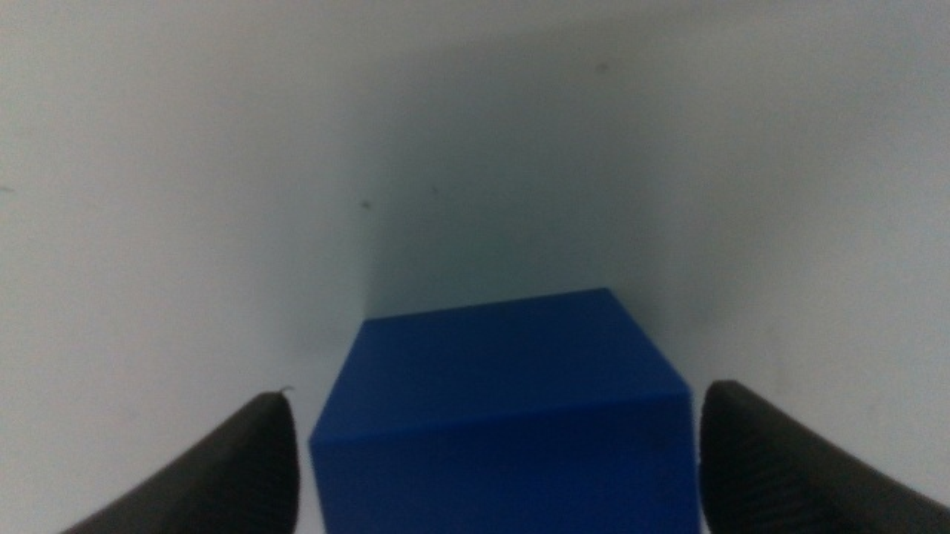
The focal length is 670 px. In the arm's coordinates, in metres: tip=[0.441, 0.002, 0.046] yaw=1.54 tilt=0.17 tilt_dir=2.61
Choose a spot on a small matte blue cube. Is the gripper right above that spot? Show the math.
Small matte blue cube: at (506, 422)
Where the gripper would land: (496, 442)
Error right in the image: about 0.000 m
Error up in the image: about 0.011 m
Image right, in the arm's axes = (cos(yaw), sin(yaw)) = (cos(1.54), sin(1.54)) = (0.031, 1.000)
Image up, in the arm's axes = (-sin(yaw), cos(yaw)) = (-1.000, 0.031)
Move = error right * image right + error up * image up = 0.000 * (0.031, 1.000) + 0.011 * (-1.000, 0.031) = (-0.011, 0.000) m
Goal = tip + move = (0.441, 0.002) + (-0.011, 0.000) = (0.430, 0.002) m
Distance to move = sqrt((-0.011)^2 + 0.000^2) = 0.011 m
Lined up (within 0.02 m)? 0.011 < 0.02, so yes
